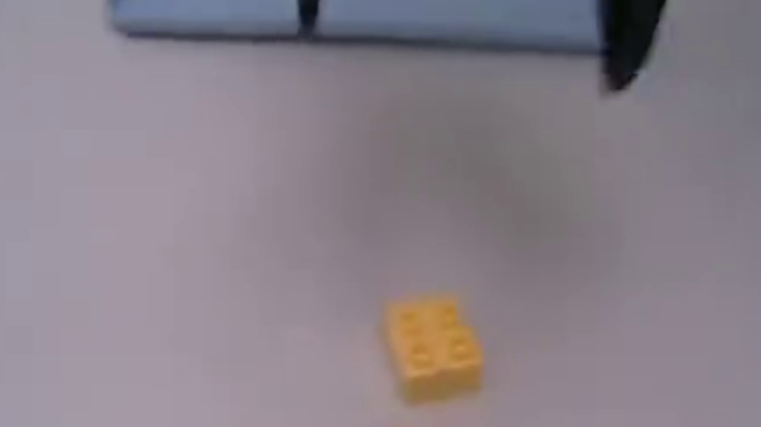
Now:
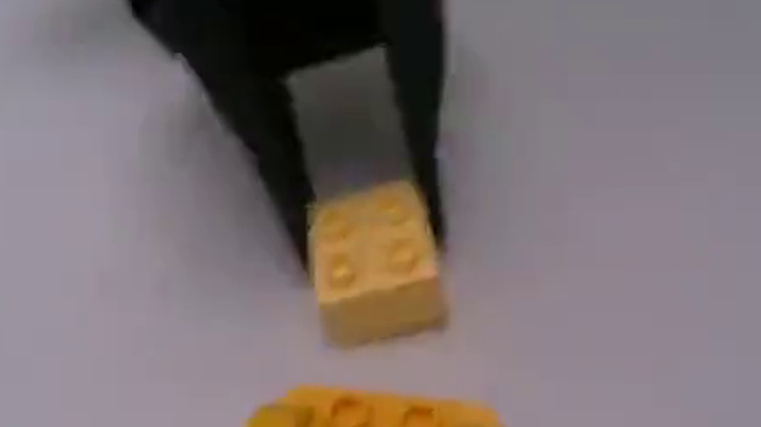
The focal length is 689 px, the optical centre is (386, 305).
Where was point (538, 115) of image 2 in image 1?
[587, 266]
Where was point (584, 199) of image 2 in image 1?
[608, 337]
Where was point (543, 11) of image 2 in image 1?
[606, 183]
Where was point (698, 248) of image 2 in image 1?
[681, 390]
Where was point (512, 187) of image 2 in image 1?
[558, 318]
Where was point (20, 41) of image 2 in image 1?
[208, 123]
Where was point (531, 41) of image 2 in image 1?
[592, 206]
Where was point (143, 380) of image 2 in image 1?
[282, 403]
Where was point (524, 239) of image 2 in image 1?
[560, 358]
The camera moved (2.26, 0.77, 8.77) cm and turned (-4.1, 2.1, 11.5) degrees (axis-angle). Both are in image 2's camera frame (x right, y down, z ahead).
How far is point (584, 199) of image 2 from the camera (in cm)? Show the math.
Match in image 1: (608, 337)
Lens distortion: small
With the camera's turn undone = (608, 337) rotated by (4.1, -2.1, -11.5) degrees = (578, 246)
Disparity in y = 246 - 199 = 47 px
Pixels from centre = 246 - 305 = -59 px
Depth = (focal length * move down - pixels from centre * move ahead) / disparity = (689 * 0.77 - (-59) * 8.77) / 47 = (530.53 - (-517.43)) / 47 = 1047.96 / 47 = 22.3 cm
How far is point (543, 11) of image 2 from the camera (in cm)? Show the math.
Match in image 1: (606, 183)
Lens distortion: small
With the camera's turn undone = (606, 183) rotated by (4.1, -2.1, -11.5) degrees = (548, 94)
Disparity in y = 94 - 11 = 83 px
Pixels from centre = 94 - 305 = -211 px
Depth = (focal length * move down - pixels from centre * move ahead) / disparity = (689 * 0.77 - (-211) * 8.77) / 83 = (530.53 - (-1850.47)) / 83 = 2381 / 83 = 28.7 cm
